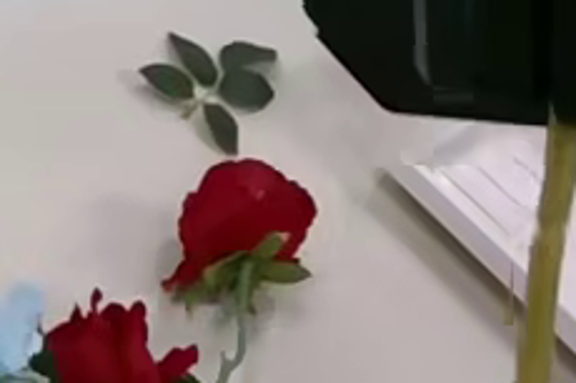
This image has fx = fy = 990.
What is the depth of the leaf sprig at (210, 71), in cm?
77.5
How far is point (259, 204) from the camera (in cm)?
56.3
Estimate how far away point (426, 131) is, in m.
0.856
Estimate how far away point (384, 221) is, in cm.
74.1
